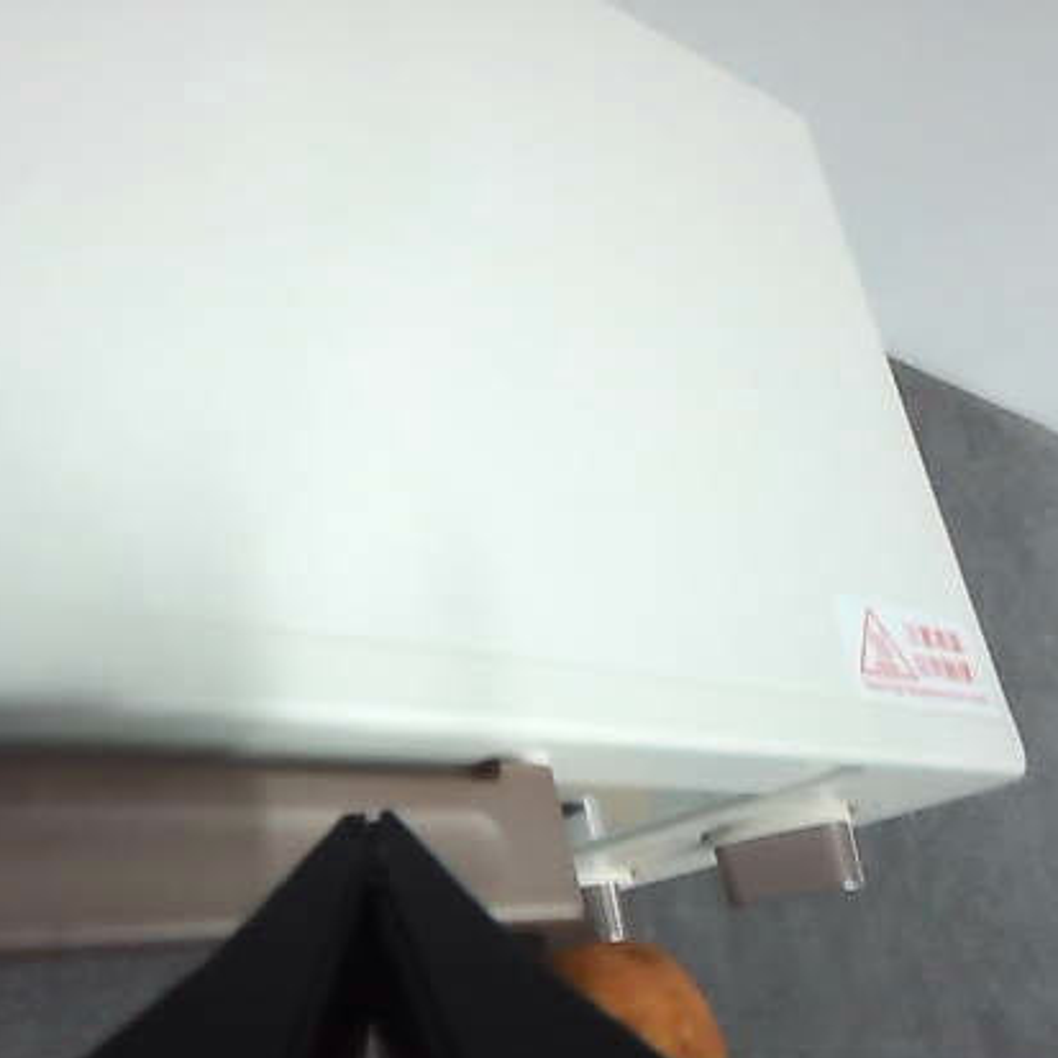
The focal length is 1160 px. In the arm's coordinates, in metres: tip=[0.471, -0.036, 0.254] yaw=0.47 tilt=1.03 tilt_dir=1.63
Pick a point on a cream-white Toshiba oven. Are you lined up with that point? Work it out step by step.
Cream-white Toshiba oven: pixel (124, 441)
Spot straight below the gripper: (233, 965)
Gap right in the picture ≈ -0.024 m
Gap up in the picture ≈ 0.072 m
Picture right, in the arm's axes = (cos(yaw), sin(yaw)) = (cos(0.47), sin(0.47)) = (0.892, 0.453)
Picture up, in the arm's axes = (-sin(yaw), cos(yaw)) = (-0.453, 0.892)
Move = gap right · picture right + gap up · picture up = -0.024 · (0.892, 0.453) + 0.072 · (-0.453, 0.892) = (-0.054, 0.053) m
Target = tip + move = (0.471, -0.036) + (-0.054, 0.053) = (0.417, 0.017) m
Distance to move = √((-0.054)² + 0.053²) = 0.076 m
Lined up (within 0.02 m)? 0.076 ≥ 0.02, so no
